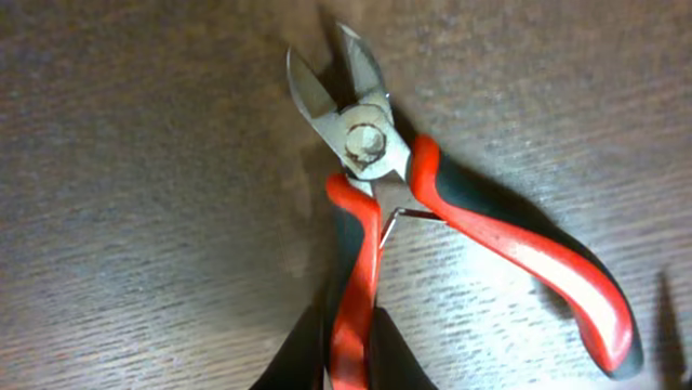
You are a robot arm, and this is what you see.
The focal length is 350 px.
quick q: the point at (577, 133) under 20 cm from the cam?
yep
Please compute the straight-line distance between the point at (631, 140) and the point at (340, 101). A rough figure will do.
about 7 cm
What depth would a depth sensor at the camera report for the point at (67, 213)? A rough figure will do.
about 8 cm
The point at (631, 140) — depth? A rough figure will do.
about 8 cm
